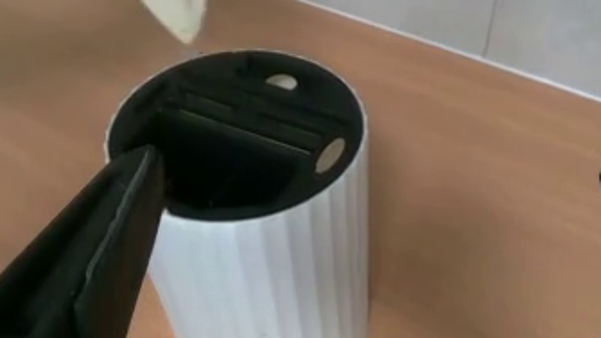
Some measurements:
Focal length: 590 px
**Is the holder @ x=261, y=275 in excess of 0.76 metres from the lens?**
No

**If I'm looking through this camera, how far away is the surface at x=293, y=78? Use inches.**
14.4 inches

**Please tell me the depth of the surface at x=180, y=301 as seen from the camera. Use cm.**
34.9 centimetres

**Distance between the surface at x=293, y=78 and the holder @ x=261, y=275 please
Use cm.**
12.4 centimetres

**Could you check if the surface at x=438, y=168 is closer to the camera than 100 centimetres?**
Yes

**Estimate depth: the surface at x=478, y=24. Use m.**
0.664 metres

